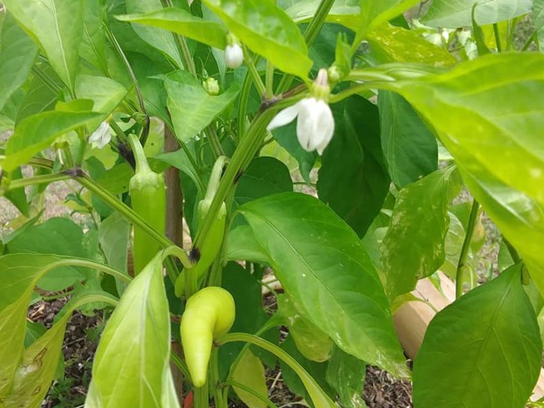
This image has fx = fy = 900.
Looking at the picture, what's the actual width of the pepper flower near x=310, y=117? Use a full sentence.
The real width of the pepper flower near x=310, y=117 is roughly 1.8 cm.
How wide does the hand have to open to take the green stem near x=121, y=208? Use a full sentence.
To grasp the green stem near x=121, y=208, the gripper must open about 0.4 cm.
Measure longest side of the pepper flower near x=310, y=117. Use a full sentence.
End to end, the pepper flower near x=310, y=117 spans about 2.8 cm.
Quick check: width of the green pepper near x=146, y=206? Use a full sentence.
Width-wise, the green pepper near x=146, y=206 comes in at 1.4 cm.
